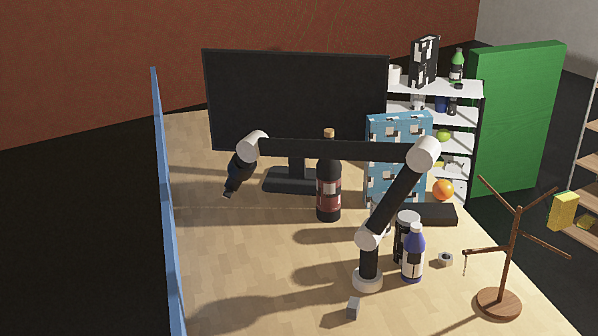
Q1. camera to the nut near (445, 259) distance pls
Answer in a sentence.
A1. The nut near (445, 259) has a depth from the camera of 1.51 m.

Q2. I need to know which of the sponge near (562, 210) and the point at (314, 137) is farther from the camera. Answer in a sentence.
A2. In terms of distance to the camera, between the sponge near (562, 210) and the point at (314, 137) the larger belongs to the point at (314, 137).

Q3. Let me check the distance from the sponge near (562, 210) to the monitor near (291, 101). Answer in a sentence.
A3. The segment joining the sponge near (562, 210) and the monitor near (291, 101) has a length of 0.86 m.

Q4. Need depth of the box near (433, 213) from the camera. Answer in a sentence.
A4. The camera is separated from the box near (433, 213) by 1.68 m.

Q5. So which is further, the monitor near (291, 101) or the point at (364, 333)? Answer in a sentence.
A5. As for the monitor near (291, 101) and the point at (364, 333), the farther away is the monitor near (291, 101).

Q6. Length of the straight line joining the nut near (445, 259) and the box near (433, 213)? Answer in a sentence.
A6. From the nut near (445, 259) to the box near (433, 213) it is 0.21 m.

